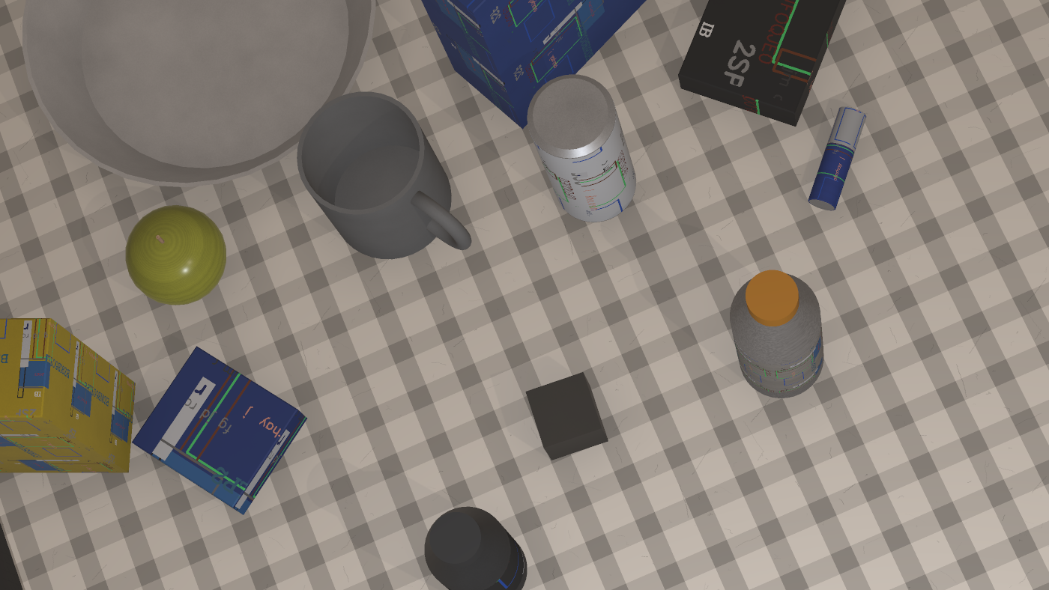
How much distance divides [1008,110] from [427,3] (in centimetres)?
37.6

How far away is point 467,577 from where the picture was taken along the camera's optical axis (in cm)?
133.9

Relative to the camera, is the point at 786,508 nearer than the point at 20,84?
Yes

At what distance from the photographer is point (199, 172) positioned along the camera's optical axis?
1516 mm

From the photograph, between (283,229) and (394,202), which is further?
(283,229)

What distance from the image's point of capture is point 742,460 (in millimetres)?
1429

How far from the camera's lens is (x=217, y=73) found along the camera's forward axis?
154.7cm

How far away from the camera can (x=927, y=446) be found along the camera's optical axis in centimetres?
141.5

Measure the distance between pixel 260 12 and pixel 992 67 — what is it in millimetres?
487

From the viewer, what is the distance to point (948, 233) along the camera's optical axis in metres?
1.45

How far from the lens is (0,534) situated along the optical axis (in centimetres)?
214.9

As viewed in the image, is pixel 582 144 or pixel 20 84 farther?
pixel 20 84

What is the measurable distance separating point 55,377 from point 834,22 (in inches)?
21.33

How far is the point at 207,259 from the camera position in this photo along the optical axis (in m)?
1.47

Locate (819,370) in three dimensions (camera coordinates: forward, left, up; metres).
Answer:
(1.425, -0.182, -0.047)

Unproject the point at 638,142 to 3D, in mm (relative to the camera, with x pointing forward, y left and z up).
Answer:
(1495, -74, 99)

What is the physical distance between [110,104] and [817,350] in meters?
0.51
